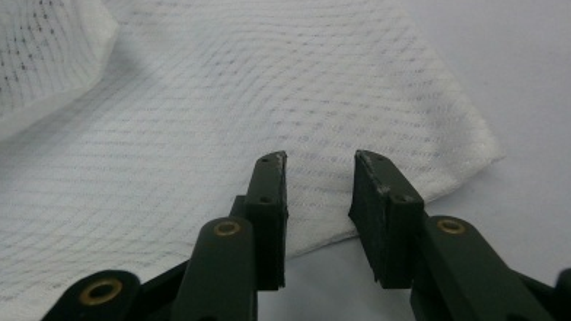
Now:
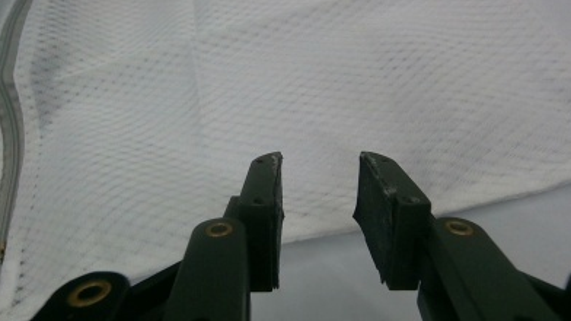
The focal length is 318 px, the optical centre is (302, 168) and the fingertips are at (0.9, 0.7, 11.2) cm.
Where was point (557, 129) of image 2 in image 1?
[402, 139]
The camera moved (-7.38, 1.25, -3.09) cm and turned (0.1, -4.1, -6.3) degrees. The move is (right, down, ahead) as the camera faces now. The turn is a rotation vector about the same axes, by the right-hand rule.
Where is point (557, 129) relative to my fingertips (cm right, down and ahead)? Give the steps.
In image 1: (402, 139)
Lens distortion: small
Without the rotation = (402, 139) rotated by (-0.1, 4.1, 6.3) degrees = (430, 152)
Parallax in x = 430 - 557 = -127 px
Pixels from centre = 430 - 302 = 128 px
Depth = (focal length * move right - pixels from centre * move ahead) / parallax = (318 * (-7.38) - 128 * (-3.09)) / (-127) = (-2346.84 - (-395.52)) / (-127) = -1951.32 / (-127) = 15.4 cm
Right of the camera ~ 12.5 cm
Down from the camera ~ -1.9 cm
Offset = (right, down, depth) - fingertips = (12.5, -1.9, 15.4) - (0.9, 0.7, 11.2) = (11.6, -2.6, 4.2) cm
Would closing now pinch that exact spot? no
